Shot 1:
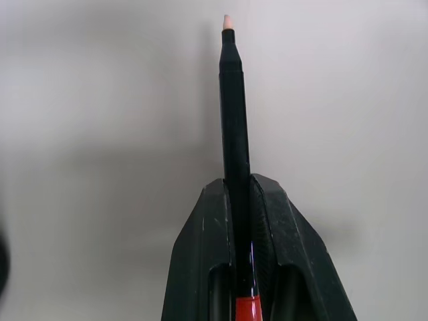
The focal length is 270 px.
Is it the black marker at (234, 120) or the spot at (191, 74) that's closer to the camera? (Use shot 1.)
the black marker at (234, 120)
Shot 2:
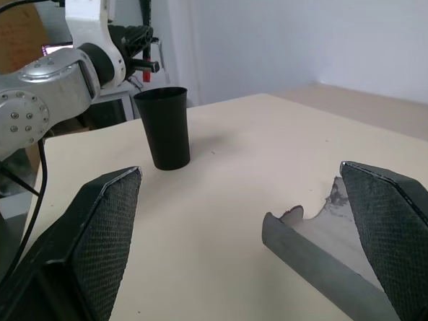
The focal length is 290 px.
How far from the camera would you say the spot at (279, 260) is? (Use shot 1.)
approximately 5.8 centimetres
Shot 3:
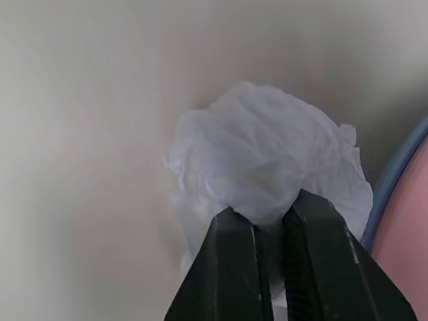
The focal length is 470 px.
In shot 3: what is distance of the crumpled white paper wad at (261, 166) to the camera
approximately 8.6 centimetres
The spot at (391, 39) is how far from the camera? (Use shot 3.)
approximately 16.5 centimetres
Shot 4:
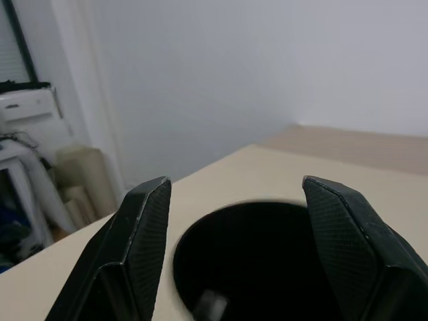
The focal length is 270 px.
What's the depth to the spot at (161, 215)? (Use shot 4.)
approximately 8.5 centimetres
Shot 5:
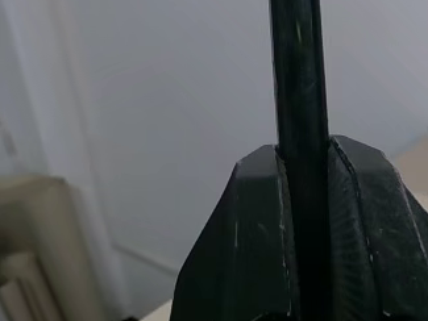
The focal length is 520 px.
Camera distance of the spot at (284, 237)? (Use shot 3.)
approximately 8.0 centimetres
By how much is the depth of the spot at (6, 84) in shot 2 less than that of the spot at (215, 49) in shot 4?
52.1 centimetres
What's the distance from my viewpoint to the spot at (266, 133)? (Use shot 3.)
approximately 9.2 centimetres
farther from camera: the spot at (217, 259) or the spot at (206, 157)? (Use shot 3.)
the spot at (206, 157)
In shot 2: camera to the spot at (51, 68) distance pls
approximately 25.6 centimetres
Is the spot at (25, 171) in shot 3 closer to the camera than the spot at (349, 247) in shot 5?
no
